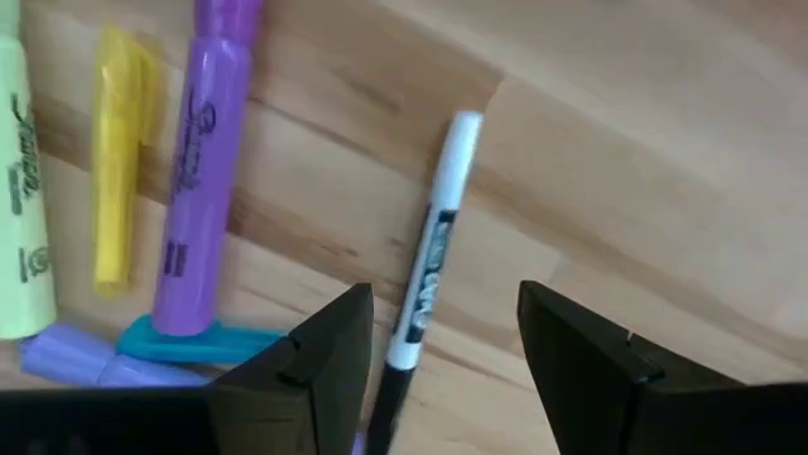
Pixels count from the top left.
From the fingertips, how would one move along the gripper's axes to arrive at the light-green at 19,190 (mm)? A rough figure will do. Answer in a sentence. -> The displacement from the fingertips to the light-green at 19,190 in the end-effector frame is 132 millimetres left, 23 millimetres up and 26 millimetres forward.
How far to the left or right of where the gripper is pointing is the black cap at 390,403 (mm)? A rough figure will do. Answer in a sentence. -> Lining my fingers up with the black cap at 390,403 takes a sideways move of 18 millimetres left.
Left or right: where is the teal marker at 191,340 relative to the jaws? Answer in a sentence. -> Relative to the gripper, the teal marker at 191,340 is on the left.
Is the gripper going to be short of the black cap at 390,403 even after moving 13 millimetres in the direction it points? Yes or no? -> yes
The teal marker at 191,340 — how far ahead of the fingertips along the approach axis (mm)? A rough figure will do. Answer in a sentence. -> Along where the gripper points, the separation between its tips and the teal marker at 191,340 is 27 millimetres.
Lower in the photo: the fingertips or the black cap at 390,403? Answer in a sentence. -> In the photo, the black cap at 390,403 appears lower than the fingertips.
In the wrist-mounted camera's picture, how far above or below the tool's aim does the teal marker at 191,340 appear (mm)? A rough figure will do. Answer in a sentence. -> To bring the jaws onto the teal marker at 191,340 vertically in the wrist view, the gripper should travel 33 millimetres down.
